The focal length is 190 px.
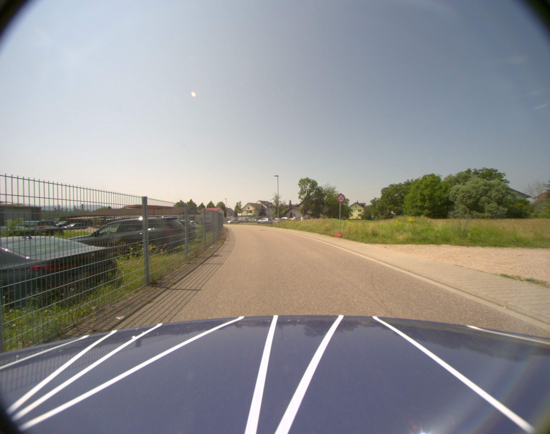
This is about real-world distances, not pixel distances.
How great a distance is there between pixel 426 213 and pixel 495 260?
44724 millimetres

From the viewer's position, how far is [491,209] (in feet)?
119

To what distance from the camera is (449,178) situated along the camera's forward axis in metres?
47.6

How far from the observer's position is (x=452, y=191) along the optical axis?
41956mm

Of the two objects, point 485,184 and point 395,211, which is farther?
point 395,211

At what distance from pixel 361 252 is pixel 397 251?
4.70 ft

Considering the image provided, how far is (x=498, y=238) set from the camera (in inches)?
419

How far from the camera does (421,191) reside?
141 feet

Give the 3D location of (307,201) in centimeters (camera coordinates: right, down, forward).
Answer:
(1144, -634, 7116)

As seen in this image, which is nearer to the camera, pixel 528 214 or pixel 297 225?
pixel 297 225

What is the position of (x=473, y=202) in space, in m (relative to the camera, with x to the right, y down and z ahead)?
(39.55, -3.43, 38.76)

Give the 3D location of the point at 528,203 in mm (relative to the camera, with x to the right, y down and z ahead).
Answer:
(54794, -3420, 41985)

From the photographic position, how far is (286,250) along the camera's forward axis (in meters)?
9.82

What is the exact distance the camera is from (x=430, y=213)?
42747 millimetres

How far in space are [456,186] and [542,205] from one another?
16893 millimetres

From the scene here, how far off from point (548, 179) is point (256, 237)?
68.1m

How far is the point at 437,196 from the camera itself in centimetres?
4226

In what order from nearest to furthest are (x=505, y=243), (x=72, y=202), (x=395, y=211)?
1. (x=72, y=202)
2. (x=505, y=243)
3. (x=395, y=211)

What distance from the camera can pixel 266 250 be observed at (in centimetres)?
1001

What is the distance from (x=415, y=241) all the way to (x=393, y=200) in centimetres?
5540

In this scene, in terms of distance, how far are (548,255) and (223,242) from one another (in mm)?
15140

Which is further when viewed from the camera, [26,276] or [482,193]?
[482,193]

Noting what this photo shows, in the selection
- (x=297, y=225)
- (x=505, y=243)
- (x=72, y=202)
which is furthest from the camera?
(x=297, y=225)
